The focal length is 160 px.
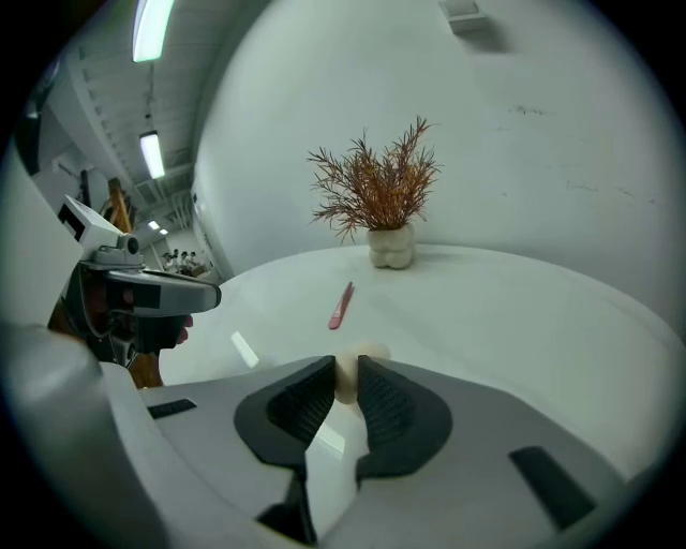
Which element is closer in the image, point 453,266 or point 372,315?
point 372,315

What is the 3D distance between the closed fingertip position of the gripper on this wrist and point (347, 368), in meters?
0.014

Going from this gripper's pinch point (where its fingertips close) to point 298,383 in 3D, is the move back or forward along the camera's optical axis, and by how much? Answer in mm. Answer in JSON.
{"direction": "back", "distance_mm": 37}

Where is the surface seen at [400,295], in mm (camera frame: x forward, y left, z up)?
(251, -81, -27)

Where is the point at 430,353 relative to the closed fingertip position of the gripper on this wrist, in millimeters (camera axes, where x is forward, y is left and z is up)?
(44, -92, -25)

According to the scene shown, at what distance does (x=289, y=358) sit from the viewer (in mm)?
183

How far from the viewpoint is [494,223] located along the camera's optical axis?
290 mm

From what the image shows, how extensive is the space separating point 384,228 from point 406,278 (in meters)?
0.103

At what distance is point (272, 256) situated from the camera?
1.086m

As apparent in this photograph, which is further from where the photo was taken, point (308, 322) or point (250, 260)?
point (250, 260)

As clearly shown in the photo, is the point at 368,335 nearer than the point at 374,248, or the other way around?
the point at 368,335

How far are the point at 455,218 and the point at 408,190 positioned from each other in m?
0.188

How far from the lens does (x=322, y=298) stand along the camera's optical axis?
0.964ft

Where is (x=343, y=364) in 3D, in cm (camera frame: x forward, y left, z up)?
(11.1, 0.4, -6.3)

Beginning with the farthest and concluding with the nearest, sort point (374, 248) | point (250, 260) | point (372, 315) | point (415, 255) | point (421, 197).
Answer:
point (250, 260) → point (415, 255) → point (374, 248) → point (421, 197) → point (372, 315)

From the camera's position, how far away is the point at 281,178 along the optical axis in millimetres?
652

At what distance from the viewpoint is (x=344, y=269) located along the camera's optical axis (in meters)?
0.387

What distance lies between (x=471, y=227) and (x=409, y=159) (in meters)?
0.235

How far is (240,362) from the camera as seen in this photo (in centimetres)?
18.4

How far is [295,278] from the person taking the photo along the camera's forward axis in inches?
16.19

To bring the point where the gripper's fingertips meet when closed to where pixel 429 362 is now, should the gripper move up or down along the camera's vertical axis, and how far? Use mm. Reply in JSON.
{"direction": "down", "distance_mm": 31}

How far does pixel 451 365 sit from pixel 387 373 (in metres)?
0.099

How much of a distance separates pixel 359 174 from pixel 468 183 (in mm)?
260

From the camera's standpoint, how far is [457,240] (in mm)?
366

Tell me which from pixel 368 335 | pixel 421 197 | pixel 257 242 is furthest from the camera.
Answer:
pixel 257 242

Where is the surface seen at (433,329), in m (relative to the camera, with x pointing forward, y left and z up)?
(0.176, -0.100, -0.061)

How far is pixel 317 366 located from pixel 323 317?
0.148 metres
